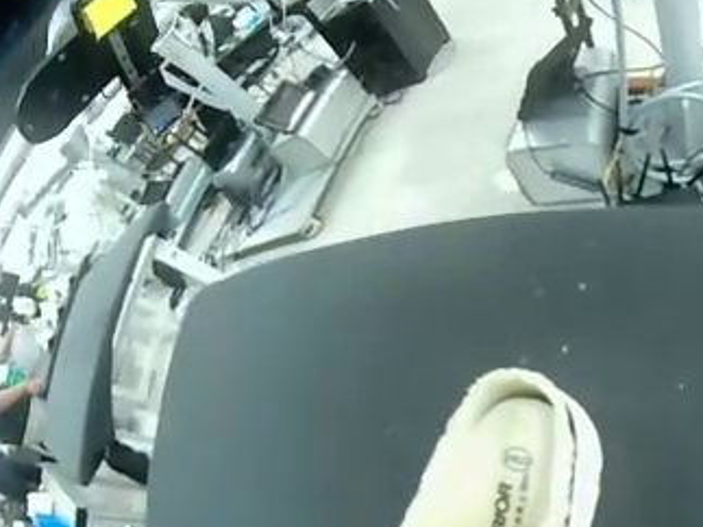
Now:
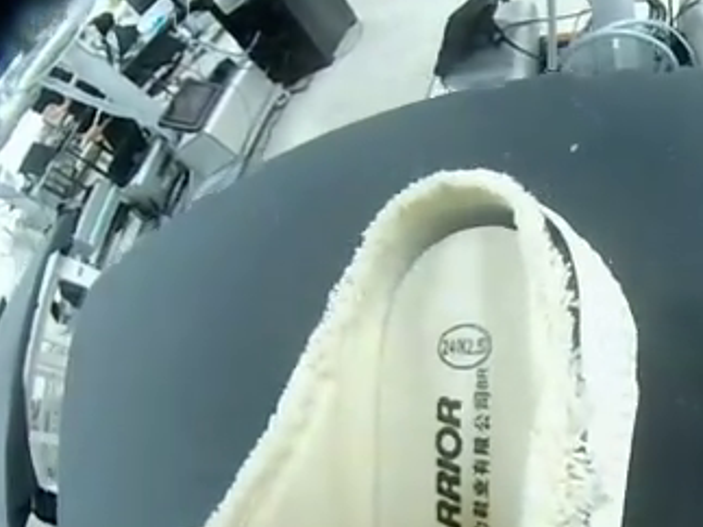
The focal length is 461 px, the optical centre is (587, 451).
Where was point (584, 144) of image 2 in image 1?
[597, 277]
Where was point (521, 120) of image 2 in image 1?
[557, 249]
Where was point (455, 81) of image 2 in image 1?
[535, 128]
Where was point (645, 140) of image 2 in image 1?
[641, 277]
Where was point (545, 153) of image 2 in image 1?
[570, 282]
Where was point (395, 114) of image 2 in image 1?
[468, 222]
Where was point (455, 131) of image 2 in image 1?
[511, 251]
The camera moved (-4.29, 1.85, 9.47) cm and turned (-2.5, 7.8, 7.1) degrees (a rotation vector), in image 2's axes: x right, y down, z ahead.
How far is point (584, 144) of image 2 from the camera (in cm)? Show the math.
Same point in image 1: (597, 277)
Lens distortion: too large to triangulate
Estimated depth ~ 17.2 cm
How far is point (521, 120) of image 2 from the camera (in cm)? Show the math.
Same point in image 1: (557, 249)
Lens distortion: too large to triangulate
Estimated depth ~ 17.7 cm
